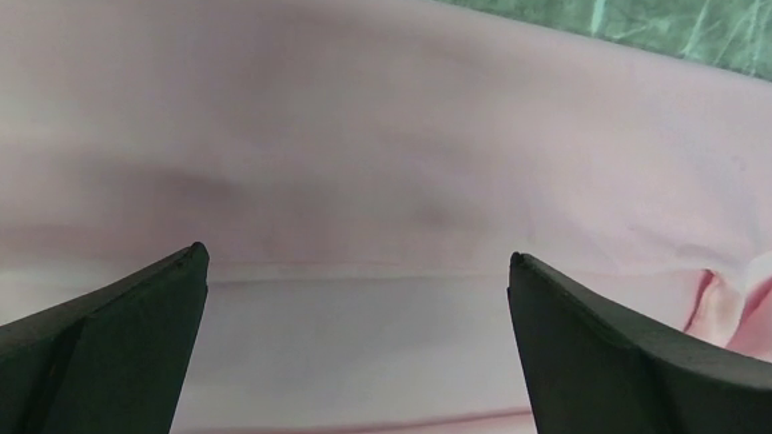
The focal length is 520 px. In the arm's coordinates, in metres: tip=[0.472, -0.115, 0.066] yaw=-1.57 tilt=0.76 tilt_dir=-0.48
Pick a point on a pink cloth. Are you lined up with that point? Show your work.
Pink cloth: at (359, 142)
Where the gripper would land if lowered vertically: (308, 220)
Error right in the picture ≈ 0.020 m
Error up in the picture ≈ 0.029 m
Picture right, in the arm's axes = (cos(yaw), sin(yaw)) = (cos(-1.57), sin(-1.57)) = (0.001, -1.000)
Picture up, in the arm's axes = (-sin(yaw), cos(yaw)) = (1.000, 0.001)
Move = error right * picture right + error up * picture up = 0.020 * (0.001, -1.000) + 0.029 * (1.000, 0.001) = (0.029, -0.020) m
Goal = tip + move = (0.472, -0.115) + (0.029, -0.020) = (0.501, -0.135) m
Distance to move = sqrt(0.029^2 + (-0.020)^2) = 0.035 m
Lined up (within 0.02 m)? 0.035 >= 0.02, so no
